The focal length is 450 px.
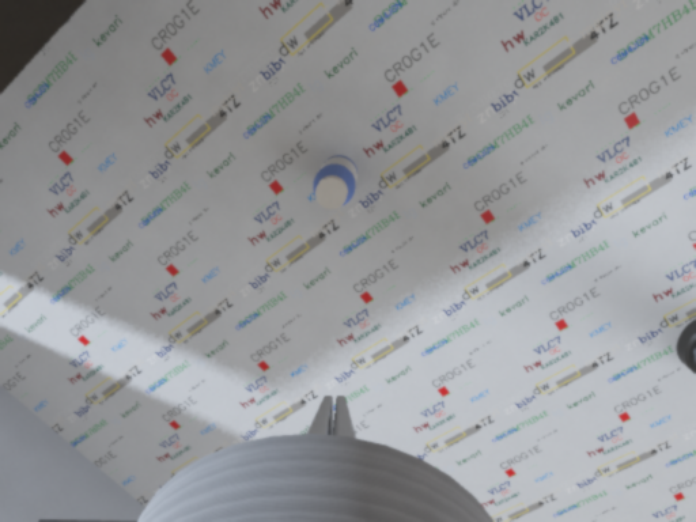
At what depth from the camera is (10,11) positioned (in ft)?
2.411

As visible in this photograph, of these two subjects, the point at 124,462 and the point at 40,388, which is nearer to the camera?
the point at 40,388

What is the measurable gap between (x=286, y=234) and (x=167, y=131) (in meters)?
0.180

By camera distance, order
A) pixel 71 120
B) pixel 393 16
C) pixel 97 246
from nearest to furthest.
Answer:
1. pixel 393 16
2. pixel 71 120
3. pixel 97 246

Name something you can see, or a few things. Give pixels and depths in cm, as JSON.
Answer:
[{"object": "bottle", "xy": [335, 182], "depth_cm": 41.8}]

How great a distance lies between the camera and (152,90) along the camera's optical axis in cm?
50.1

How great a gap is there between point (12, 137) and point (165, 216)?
194mm

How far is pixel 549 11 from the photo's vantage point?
1.485ft

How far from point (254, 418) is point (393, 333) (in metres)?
0.247

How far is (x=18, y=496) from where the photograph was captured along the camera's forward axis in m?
0.600

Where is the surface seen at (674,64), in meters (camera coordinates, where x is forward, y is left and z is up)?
(0.464, -0.339, 0.204)

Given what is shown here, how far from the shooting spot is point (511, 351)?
1.953 feet

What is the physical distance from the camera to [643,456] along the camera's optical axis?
645 mm

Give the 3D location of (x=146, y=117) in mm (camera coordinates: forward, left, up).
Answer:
(512, 231, 164)

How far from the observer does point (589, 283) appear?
0.555m

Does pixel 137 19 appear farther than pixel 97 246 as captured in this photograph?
No

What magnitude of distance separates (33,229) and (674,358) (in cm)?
84.6

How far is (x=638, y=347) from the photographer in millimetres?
583
